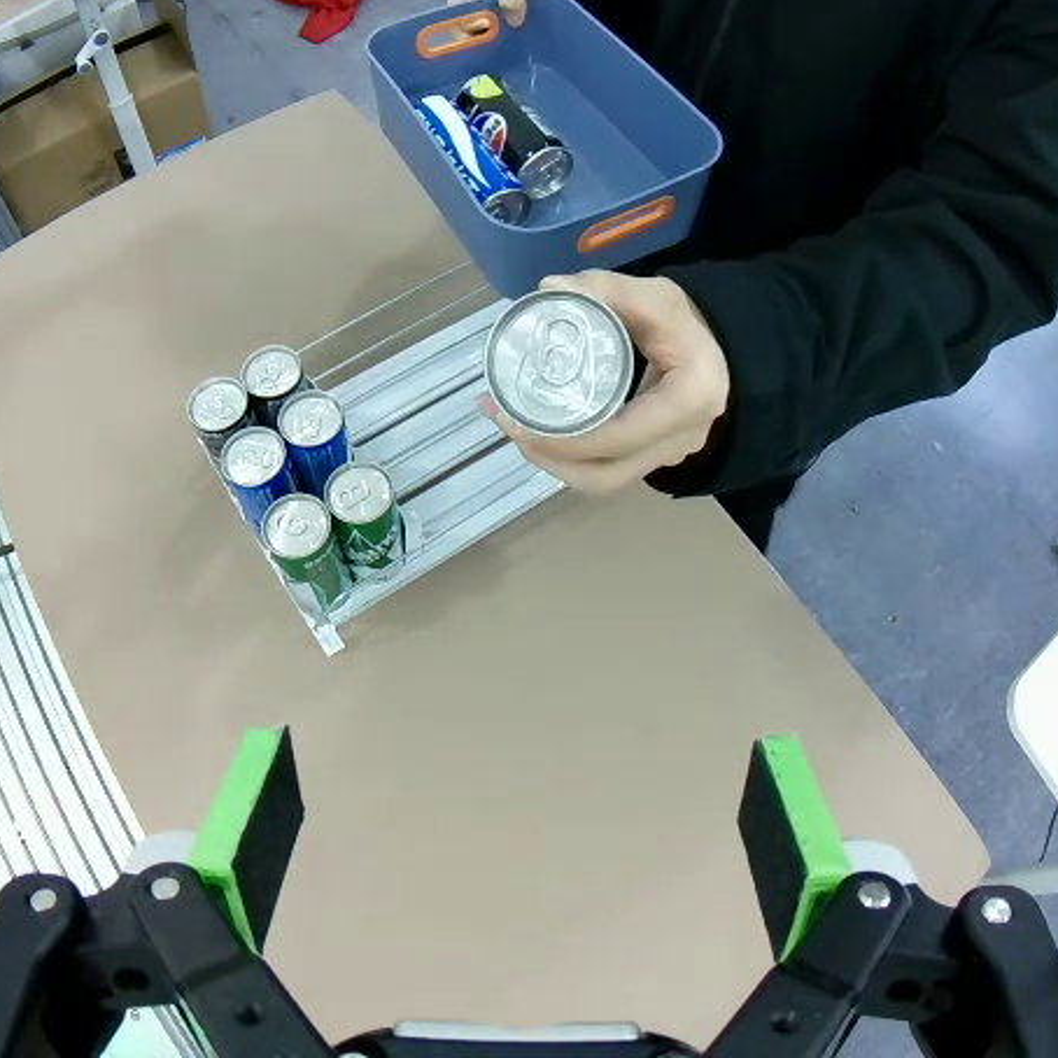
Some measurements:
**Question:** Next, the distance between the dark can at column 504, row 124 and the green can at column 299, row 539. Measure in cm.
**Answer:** 35.5

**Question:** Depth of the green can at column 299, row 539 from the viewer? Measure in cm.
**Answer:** 59.5

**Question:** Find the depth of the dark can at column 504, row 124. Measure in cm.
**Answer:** 60.2

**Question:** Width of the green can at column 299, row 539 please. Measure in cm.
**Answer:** 4.5

